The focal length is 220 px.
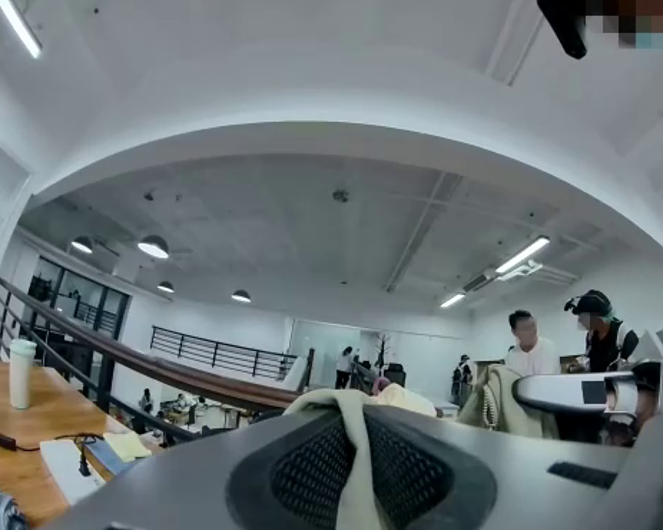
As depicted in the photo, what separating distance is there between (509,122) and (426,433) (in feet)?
5.767

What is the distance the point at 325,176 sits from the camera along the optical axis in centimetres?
304.8

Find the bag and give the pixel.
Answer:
(365, 504)

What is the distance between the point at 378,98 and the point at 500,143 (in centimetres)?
71.2

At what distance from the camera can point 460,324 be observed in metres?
5.257

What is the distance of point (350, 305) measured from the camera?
220.01 inches

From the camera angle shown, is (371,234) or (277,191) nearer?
(277,191)

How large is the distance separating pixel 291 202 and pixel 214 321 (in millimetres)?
4414

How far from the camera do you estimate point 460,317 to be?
5.340 metres

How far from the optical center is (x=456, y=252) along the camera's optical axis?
12.734 ft

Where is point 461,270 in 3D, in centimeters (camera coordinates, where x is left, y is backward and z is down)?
(-289.4, -433.1, 4.5)

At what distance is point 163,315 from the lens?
5.793 meters

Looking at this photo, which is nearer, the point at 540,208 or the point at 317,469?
the point at 317,469

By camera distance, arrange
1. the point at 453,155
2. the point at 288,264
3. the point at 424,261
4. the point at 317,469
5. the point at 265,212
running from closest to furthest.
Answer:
the point at 317,469, the point at 453,155, the point at 265,212, the point at 424,261, the point at 288,264

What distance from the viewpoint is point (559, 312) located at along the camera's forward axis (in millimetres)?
2722

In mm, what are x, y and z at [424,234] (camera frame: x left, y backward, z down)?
(-1625, -3626, -579)

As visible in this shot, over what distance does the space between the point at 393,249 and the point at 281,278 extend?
10.129 ft

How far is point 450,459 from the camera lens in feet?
0.139
